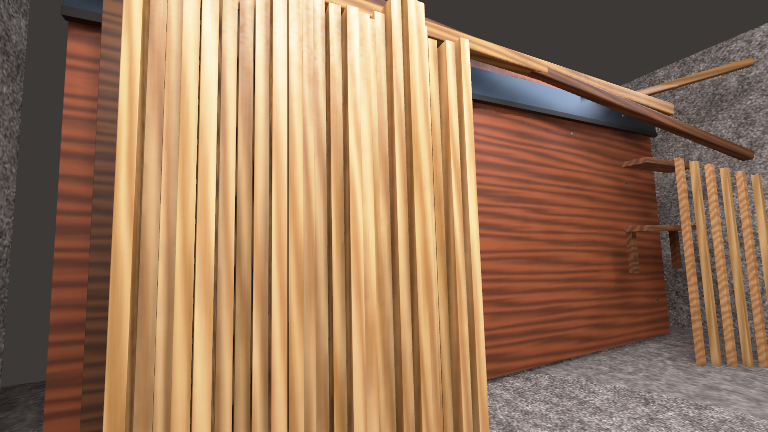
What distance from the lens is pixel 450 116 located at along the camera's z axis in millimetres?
1035

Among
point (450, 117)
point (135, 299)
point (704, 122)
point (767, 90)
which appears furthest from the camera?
point (704, 122)

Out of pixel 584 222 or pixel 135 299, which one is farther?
pixel 584 222

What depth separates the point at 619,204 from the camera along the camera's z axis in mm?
2722

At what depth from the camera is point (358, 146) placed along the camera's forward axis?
86.5 cm

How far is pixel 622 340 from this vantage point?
2574 millimetres

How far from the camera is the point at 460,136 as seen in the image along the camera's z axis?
1041 millimetres

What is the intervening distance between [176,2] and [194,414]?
37.15 inches

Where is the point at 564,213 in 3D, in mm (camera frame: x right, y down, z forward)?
(1383, -19, 2425)

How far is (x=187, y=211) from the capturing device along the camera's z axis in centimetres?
69.5

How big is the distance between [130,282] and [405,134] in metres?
0.780

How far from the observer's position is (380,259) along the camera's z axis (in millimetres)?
928

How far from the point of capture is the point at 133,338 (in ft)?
2.249

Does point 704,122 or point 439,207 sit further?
point 704,122

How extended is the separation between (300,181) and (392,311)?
0.463m

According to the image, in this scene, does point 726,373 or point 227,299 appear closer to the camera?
point 227,299

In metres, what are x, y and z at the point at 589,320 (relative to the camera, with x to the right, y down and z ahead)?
(1.579, 0.803, 2.433)

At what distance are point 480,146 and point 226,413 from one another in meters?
1.972

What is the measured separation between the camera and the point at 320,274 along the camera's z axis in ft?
2.848

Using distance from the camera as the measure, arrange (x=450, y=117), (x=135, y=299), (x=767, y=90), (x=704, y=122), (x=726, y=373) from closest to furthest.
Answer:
(x=135, y=299), (x=450, y=117), (x=726, y=373), (x=767, y=90), (x=704, y=122)

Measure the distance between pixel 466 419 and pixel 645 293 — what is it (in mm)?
2718

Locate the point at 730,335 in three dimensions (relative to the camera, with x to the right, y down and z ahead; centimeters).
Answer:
(234.5, 80.9, 214.2)

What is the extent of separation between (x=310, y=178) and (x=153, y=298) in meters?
0.453
